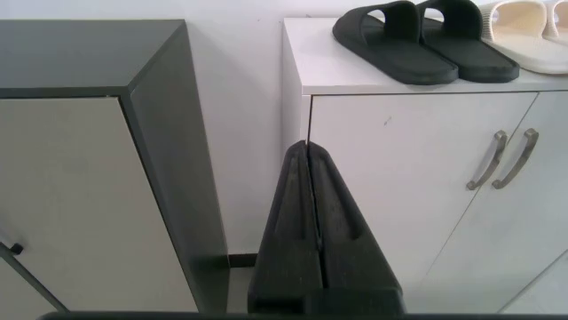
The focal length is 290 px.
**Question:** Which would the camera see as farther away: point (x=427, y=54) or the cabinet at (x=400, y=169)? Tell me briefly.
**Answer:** The cabinet at (x=400, y=169) is the farther one.

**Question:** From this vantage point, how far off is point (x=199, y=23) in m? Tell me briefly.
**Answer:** About 0.421 m.

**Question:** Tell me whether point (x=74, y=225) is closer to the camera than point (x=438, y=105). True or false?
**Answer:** false

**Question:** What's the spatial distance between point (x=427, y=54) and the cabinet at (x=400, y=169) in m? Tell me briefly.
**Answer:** Best guess: 0.123 m.

